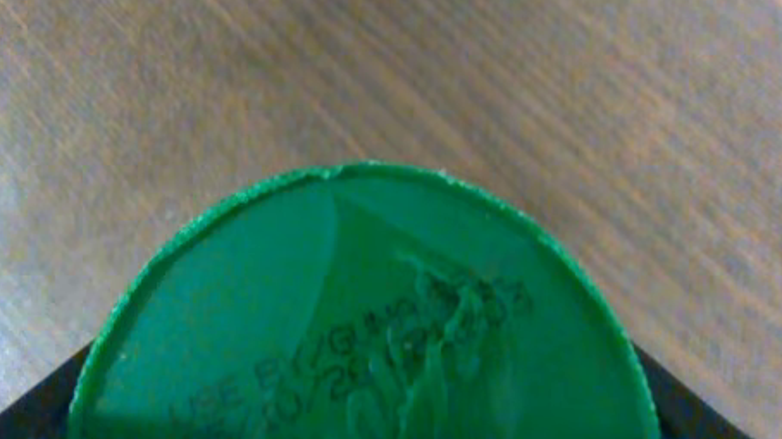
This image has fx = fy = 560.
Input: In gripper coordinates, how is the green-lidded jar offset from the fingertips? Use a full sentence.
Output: The gripper-frame move from the fingertips to the green-lidded jar is 0.1 cm right, 2.6 cm up and 2.2 cm back.
